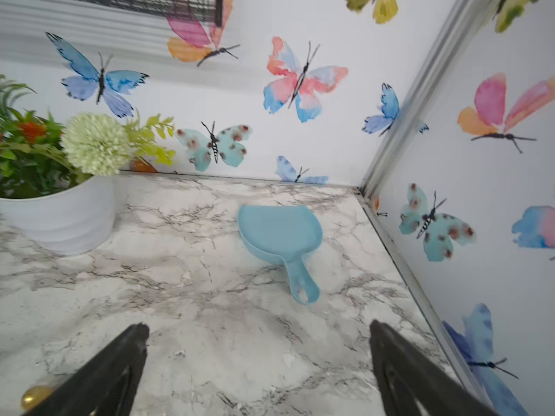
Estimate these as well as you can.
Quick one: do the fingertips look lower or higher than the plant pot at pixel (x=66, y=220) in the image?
lower
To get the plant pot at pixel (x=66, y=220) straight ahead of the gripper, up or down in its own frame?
down
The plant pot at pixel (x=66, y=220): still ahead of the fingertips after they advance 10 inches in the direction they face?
no
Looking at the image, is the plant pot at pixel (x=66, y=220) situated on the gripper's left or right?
left
